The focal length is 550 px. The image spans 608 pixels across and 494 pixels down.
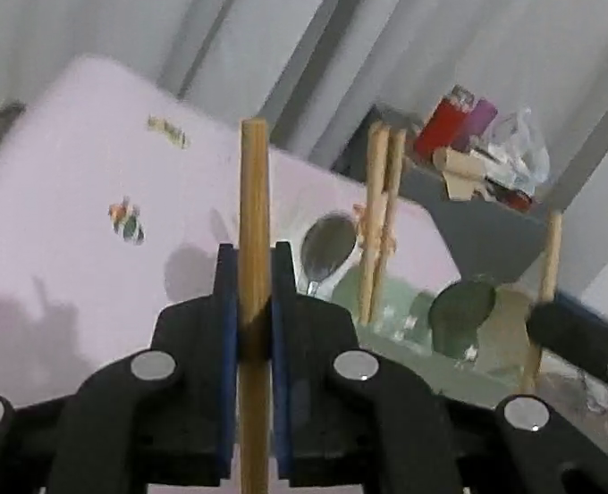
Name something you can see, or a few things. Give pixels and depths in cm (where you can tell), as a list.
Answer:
- wooden chopstick (255, 202)
- pink table (38, 255): 41.1 cm

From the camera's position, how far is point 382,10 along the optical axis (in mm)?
1154

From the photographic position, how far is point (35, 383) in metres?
0.332

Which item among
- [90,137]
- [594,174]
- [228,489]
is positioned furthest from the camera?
[594,174]

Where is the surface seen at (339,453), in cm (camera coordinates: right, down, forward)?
(0.6, 3.1, 7.7)

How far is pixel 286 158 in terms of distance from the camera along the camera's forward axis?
31.08 inches

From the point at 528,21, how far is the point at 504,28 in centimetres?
8.3

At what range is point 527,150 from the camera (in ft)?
5.103

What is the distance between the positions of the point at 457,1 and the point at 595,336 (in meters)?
1.348

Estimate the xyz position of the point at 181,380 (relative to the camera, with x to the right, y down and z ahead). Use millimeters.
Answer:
(-19, 22, 86)

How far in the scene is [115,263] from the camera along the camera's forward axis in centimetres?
45.6

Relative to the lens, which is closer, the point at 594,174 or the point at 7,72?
the point at 7,72

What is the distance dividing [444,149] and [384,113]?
227 mm

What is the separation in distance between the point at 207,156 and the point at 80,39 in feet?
2.500

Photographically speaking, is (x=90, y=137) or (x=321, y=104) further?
(x=321, y=104)

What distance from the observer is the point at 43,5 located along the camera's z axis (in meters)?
1.116

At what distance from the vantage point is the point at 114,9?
1.144 meters

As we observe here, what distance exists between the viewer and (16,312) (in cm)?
36.0
